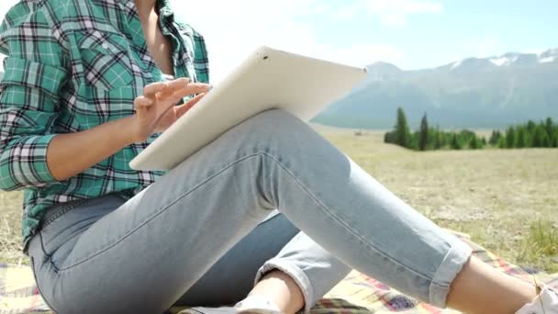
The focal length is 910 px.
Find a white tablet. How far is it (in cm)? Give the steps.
Position in the image: (251, 100)
Edges: (130, 162), (363, 69)
Size in the image = √((363 - 130)² + (162 - 69)²) = 251 px
Physical size ≈ 25.0 cm
Depth = focal length × physical size / size in the image = 910 × 25.0 / 251 = 90.6 cm
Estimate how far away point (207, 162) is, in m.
0.915
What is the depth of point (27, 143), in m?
0.995
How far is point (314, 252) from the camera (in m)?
1.062
